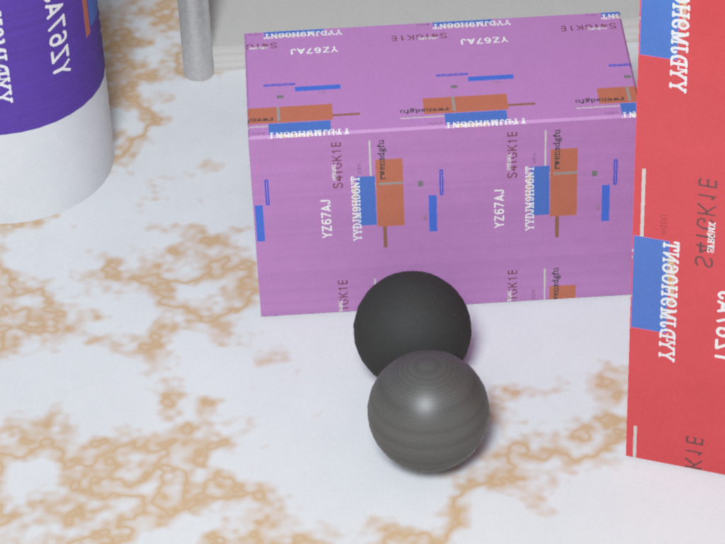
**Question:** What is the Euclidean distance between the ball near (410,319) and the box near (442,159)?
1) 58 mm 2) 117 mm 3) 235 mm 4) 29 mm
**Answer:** 1

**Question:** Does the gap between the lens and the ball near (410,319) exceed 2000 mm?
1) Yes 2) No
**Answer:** 2

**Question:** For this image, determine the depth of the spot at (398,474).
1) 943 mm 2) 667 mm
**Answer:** 1

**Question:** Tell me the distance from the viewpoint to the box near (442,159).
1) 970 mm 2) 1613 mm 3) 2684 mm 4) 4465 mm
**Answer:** 1

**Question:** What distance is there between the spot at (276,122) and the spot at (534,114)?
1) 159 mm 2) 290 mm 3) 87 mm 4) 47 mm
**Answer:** 3

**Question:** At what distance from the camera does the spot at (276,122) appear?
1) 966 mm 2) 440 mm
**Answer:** 1

